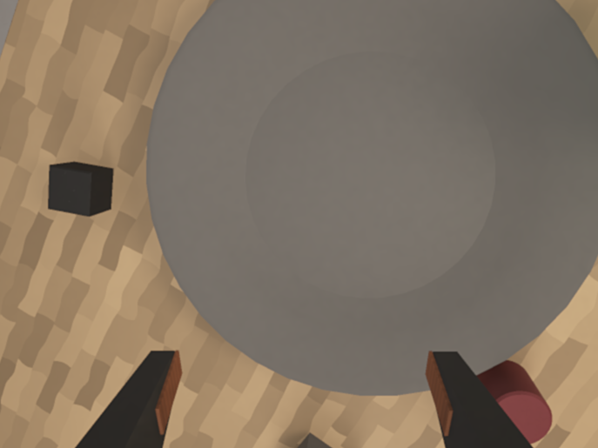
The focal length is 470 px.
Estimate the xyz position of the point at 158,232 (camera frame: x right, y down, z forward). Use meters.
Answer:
(-0.075, 0.005, 0.254)

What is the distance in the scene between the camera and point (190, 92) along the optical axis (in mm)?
241

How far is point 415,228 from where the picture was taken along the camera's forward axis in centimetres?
25.4

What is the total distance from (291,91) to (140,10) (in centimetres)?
9.3

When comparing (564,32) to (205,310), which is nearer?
(564,32)

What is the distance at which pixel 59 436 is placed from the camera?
320 millimetres

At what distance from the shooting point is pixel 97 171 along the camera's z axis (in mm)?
257

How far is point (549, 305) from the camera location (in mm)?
235

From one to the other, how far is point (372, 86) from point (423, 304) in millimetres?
119

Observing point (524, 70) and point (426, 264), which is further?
point (426, 264)

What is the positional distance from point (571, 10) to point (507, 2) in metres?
0.039

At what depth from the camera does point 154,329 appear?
293 mm

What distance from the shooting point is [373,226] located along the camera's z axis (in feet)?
0.843

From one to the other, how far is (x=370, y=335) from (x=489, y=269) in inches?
2.85

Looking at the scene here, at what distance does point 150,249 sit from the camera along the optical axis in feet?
0.926

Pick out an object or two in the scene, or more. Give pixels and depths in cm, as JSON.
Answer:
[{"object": "cylinder", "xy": [519, 398], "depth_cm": 23.4}, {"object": "plate", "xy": [380, 177], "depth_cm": 25.1}, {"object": "block", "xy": [80, 188], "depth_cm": 25.4}]

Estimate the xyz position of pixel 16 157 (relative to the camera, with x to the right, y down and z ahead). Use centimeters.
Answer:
(-16.9, -4.0, 28.2)

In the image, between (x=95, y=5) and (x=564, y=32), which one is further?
(x=95, y=5)
